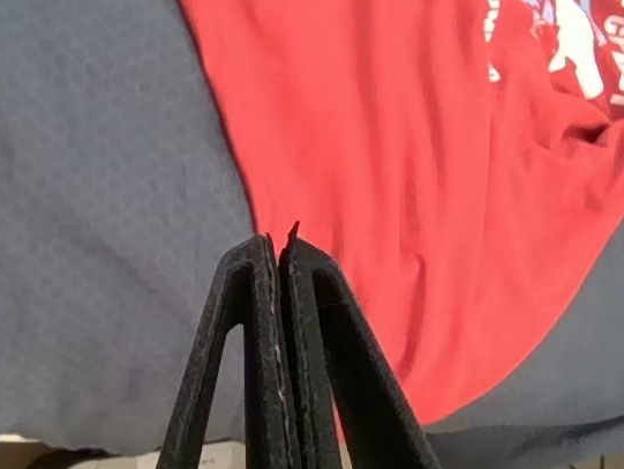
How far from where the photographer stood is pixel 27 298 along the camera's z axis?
0.945 ft

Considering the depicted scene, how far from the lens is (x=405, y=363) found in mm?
413

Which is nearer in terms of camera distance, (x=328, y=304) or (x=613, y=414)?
(x=328, y=304)

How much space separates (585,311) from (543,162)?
11.6cm

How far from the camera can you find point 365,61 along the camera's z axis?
0.383 m

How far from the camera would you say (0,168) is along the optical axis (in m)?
0.270

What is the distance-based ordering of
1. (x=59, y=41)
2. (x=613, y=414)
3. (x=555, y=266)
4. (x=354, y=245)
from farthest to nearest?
(x=613, y=414) → (x=555, y=266) → (x=354, y=245) → (x=59, y=41)

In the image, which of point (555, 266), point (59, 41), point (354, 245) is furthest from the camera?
point (555, 266)

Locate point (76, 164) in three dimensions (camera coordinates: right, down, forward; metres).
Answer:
(-0.092, -0.027, 0.289)

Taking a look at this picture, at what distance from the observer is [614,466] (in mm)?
1506

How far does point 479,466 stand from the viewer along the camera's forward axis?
2.412ft

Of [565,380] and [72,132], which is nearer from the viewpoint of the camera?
[72,132]

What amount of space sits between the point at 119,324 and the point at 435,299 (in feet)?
0.578

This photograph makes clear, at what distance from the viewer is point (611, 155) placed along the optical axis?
19.99 inches

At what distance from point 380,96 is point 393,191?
0.047m

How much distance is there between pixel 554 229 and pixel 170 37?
270 mm

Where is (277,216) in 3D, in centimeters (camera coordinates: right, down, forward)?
(-1.7, -0.8, 34.9)

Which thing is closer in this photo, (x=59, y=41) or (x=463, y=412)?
(x=59, y=41)

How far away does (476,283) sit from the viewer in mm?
434

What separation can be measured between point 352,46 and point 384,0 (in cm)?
3.6

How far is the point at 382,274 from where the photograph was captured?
1.274 ft

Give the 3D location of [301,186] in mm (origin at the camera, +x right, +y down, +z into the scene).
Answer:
(-6, -22, 357)

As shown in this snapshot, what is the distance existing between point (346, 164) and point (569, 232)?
184 mm
